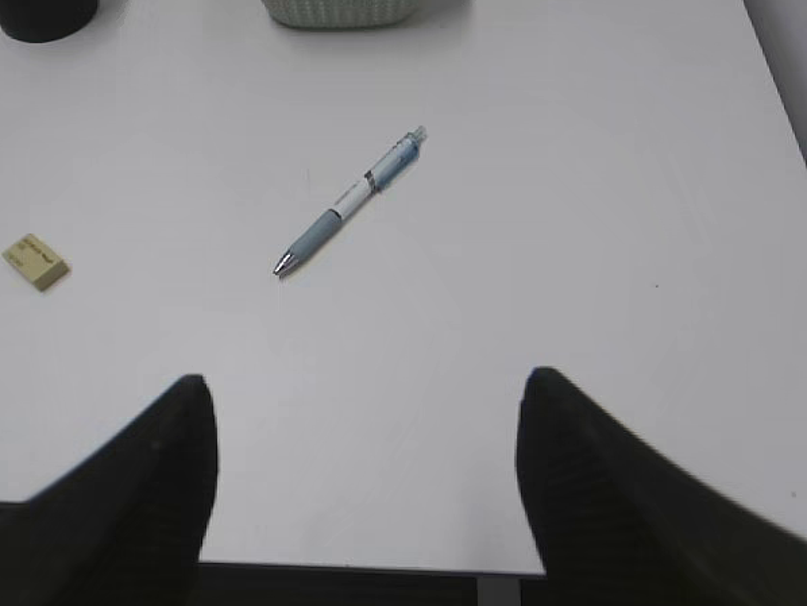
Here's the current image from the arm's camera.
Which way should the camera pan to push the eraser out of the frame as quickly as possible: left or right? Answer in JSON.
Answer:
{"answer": "right"}
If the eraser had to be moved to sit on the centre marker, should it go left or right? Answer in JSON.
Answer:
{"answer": "right"}
